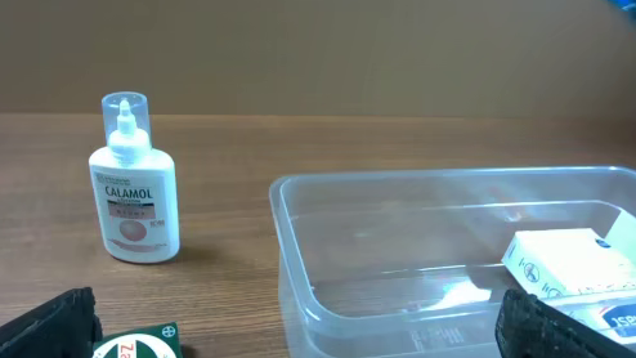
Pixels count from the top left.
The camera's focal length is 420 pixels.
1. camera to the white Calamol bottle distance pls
Maybe 11.6 in.
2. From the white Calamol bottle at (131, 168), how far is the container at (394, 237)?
I get 8.2 in.
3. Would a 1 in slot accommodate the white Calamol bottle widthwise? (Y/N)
N
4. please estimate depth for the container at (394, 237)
It's roughly 13.4 in from the lens.
